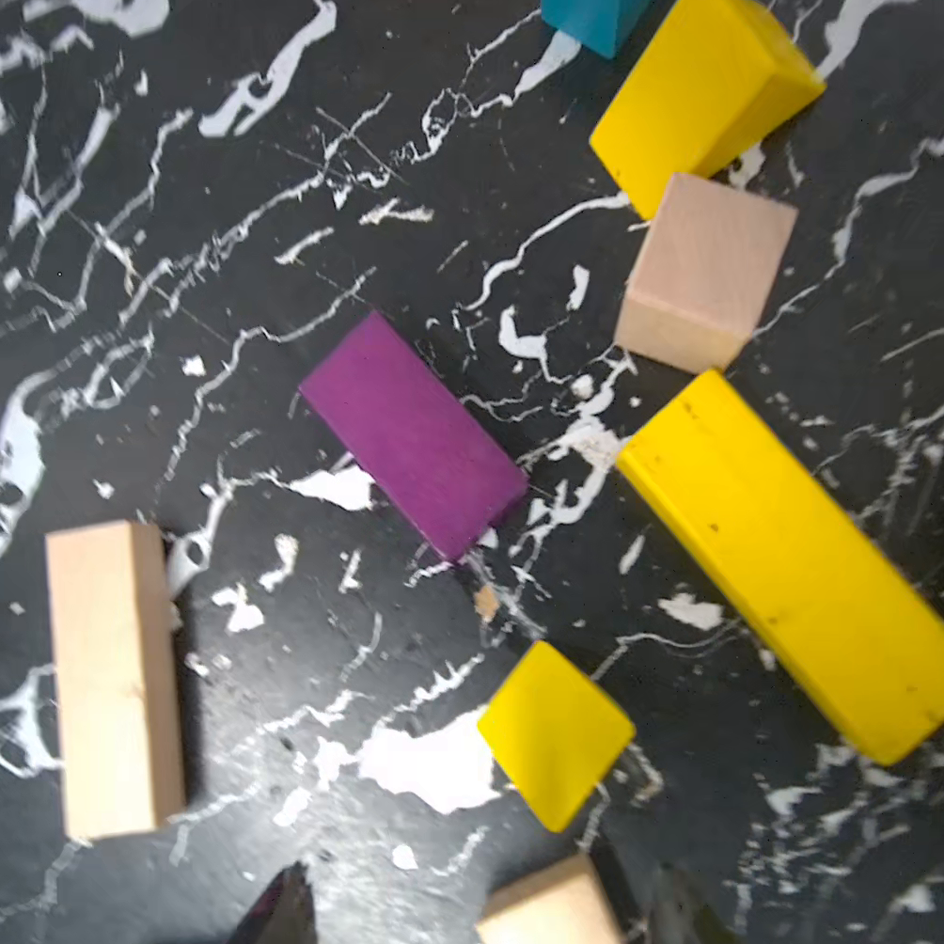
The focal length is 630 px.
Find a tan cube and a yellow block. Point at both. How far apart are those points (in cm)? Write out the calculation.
Tan cube: pixel (705, 268), depth ~ 13.7 cm
Yellow block: pixel (868, 648), depth ~ 14.1 cm
Difference across the image ~ 8.6 cm
Depth difference = 14.1 - 13.7 = 0.4 cm
Total distance = sqrt(difference across the image**2 + depth difference**2) = sqrt(8.6**2 + 0.4**2) = 8.6 cm
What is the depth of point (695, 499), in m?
0.148
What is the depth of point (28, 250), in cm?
18.9
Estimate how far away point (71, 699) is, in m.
0.164
